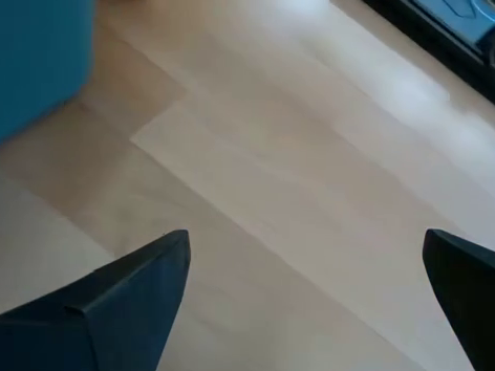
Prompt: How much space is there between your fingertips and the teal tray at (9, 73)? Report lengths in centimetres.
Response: 12.3 cm

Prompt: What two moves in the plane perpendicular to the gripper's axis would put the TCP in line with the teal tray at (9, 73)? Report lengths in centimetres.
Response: left by 10.7 cm, up by 5.2 cm

